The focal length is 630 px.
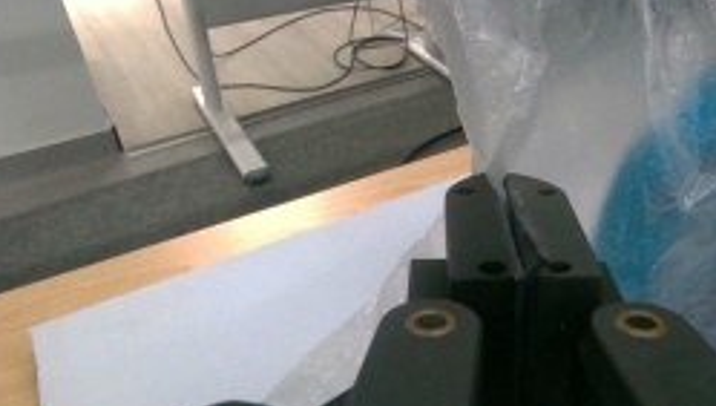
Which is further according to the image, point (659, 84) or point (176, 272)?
point (176, 272)

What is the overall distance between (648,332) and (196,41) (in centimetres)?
181.5

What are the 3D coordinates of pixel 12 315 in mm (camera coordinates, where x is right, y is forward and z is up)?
(-237, 472, -79)

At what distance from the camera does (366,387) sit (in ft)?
0.213

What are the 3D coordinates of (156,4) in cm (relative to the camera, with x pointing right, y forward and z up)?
(-74.7, 256.9, 75.0)

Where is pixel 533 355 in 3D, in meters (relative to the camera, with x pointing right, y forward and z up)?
(0.024, 0.083, -0.021)

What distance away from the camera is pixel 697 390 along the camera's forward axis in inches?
2.31

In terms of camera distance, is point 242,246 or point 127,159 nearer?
point 242,246

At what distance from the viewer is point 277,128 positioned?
1.879 meters

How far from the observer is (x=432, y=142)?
180.5 cm

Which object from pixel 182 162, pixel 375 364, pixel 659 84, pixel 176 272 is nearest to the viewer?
pixel 375 364

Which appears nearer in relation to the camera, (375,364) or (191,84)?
(375,364)

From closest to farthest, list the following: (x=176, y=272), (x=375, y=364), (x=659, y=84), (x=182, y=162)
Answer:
(x=375, y=364), (x=659, y=84), (x=176, y=272), (x=182, y=162)

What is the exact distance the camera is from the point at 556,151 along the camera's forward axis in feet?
0.464

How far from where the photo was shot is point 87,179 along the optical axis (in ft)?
5.522

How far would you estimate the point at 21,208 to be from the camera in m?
1.597

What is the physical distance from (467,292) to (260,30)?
8.071 feet

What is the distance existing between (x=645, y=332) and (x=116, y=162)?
179.8 cm

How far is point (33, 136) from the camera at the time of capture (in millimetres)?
1666

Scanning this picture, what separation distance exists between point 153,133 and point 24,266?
53.7cm

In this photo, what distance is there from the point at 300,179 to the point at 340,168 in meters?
0.114

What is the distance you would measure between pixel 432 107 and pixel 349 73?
1.149 ft

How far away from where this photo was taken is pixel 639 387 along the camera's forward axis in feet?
0.197
